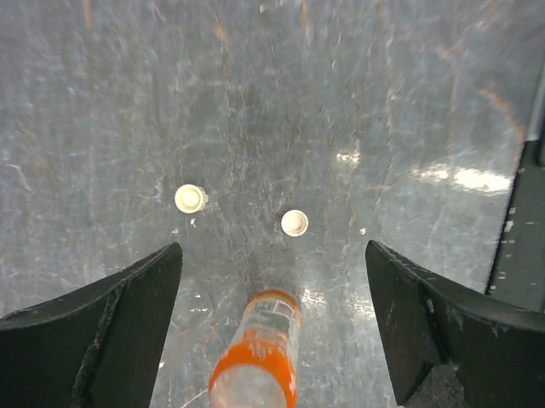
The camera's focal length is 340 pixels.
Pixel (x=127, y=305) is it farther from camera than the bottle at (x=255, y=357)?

no

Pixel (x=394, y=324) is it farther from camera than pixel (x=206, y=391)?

no

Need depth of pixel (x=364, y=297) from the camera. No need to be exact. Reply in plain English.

The range from the camera to pixel (x=364, y=297) is 39 cm.

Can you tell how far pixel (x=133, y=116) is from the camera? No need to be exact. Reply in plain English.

In camera coordinates, pixel (x=133, y=116) has a depth of 41 cm.

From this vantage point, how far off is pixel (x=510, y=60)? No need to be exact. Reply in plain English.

From where the picture was taken, pixel (x=510, y=60) is about 37 cm away.

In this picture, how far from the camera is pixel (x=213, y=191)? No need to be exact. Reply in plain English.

In this image, the depth of pixel (x=213, y=191) is roughly 40 cm.

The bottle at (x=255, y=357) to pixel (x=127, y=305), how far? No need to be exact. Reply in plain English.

The direct distance between the bottle at (x=255, y=357) and pixel (x=127, y=305) works out to 16 cm.

